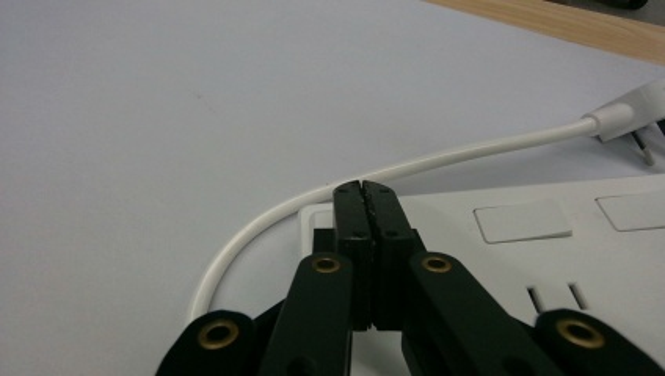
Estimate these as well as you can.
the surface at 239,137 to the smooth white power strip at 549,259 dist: 149 millimeters
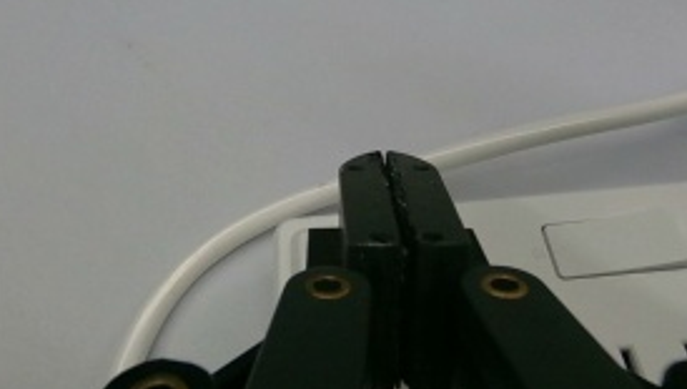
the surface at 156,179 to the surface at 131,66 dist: 58 millimeters
